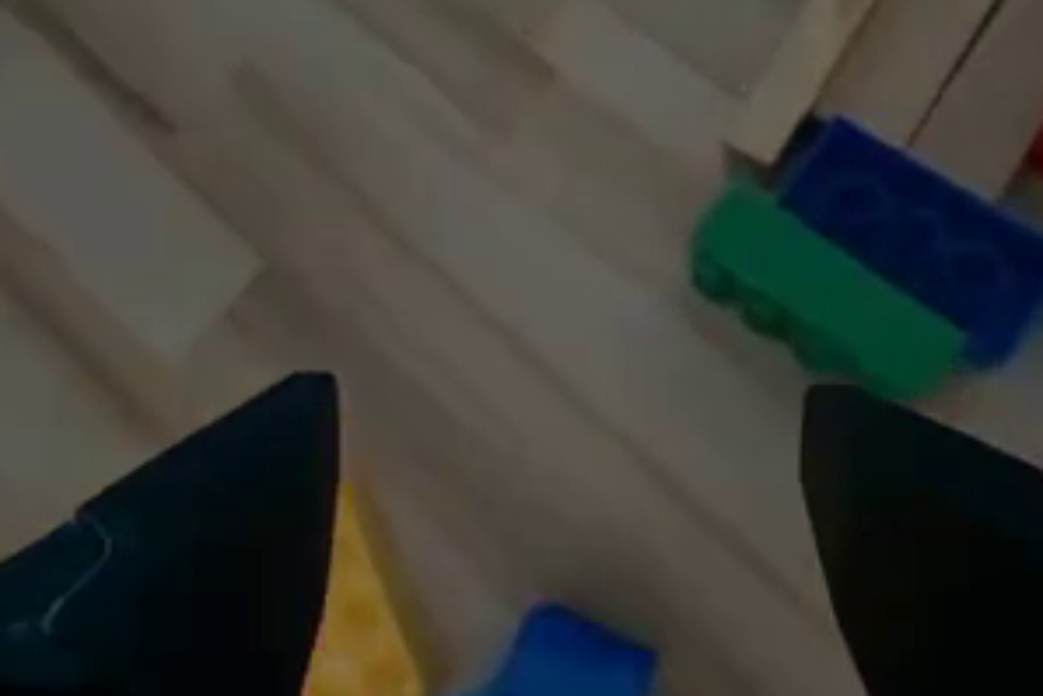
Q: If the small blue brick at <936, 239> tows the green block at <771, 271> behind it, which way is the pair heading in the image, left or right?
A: right
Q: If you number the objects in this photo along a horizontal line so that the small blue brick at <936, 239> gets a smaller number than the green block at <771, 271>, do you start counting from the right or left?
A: right
